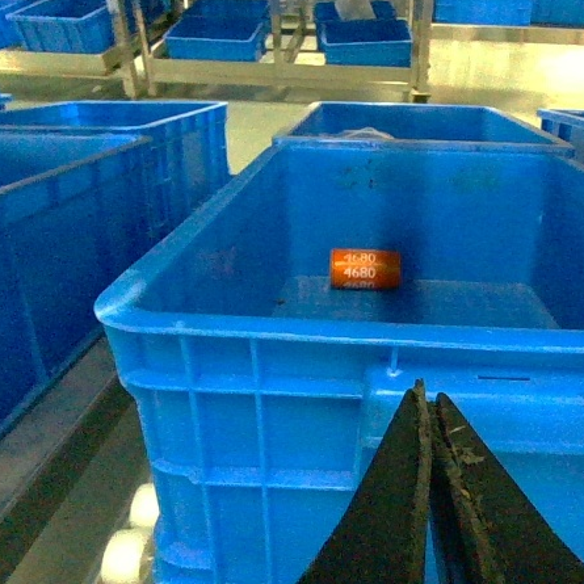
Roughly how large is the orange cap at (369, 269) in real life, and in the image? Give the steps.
True span ~ 7.9 cm
Edge pixels: (329, 268), (400, 270)
Span in the image = sqrt((400 - 329)**2 + (270 - 268)**2) = 71 px
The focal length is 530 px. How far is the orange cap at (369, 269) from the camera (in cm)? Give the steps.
Distance from the camera = focal length * true span / span in the image = 530 * 7.9 / 71 = 59.0 cm
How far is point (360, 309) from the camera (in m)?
0.575
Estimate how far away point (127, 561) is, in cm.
29.2
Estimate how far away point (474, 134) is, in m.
1.018
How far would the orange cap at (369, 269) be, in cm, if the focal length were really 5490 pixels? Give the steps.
Distance from the camera = focal length * true span / span in the image = 5490 * 7.9 / 71 = 610.9 cm
